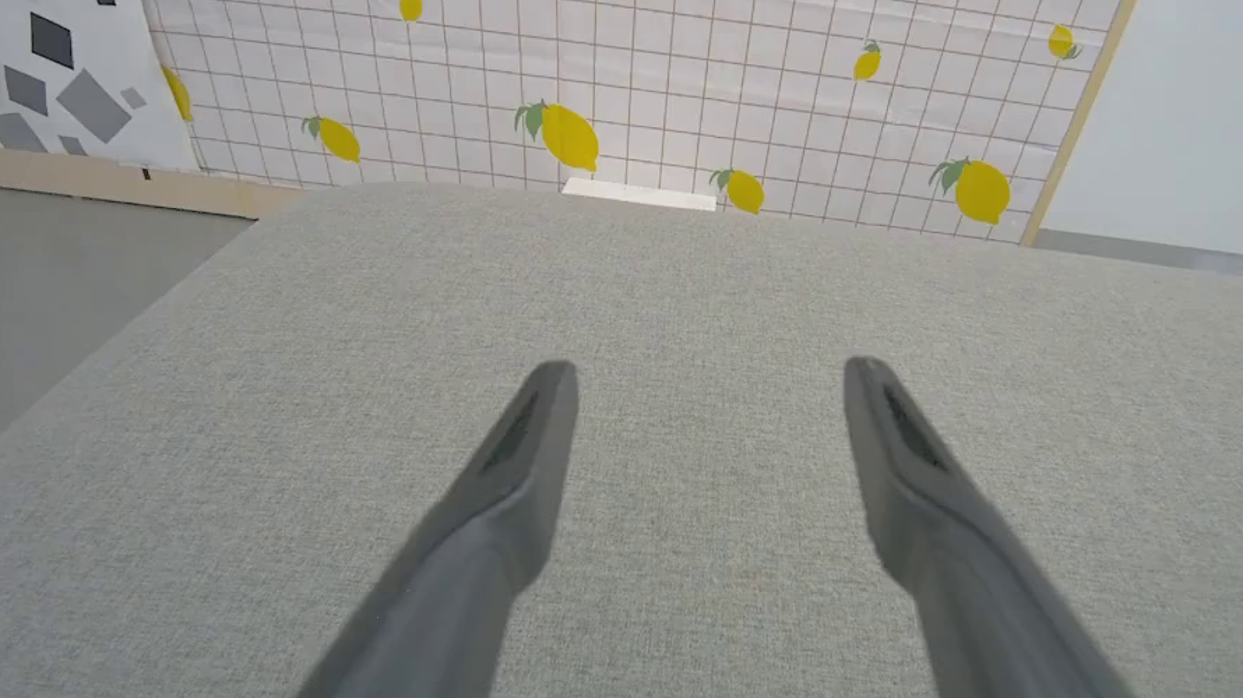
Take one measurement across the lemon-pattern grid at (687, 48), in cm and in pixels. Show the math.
Real size: about 127.5 cm
Edge pixels: (158, 48), (1099, 48)
Size in the image = 1099 - 158 = 941 px
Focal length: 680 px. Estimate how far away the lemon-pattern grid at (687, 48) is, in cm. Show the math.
Depth = focal length * real size / size in the image = 680 * 127.5 / 941 = 92.1 cm
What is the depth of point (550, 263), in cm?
39.7
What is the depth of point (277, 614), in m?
0.216
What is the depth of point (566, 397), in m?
0.103
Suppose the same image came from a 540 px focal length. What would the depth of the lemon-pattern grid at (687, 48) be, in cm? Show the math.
Depth = focal length * real size / size in the image = 540 * 127.5 / 941 = 73.2 cm
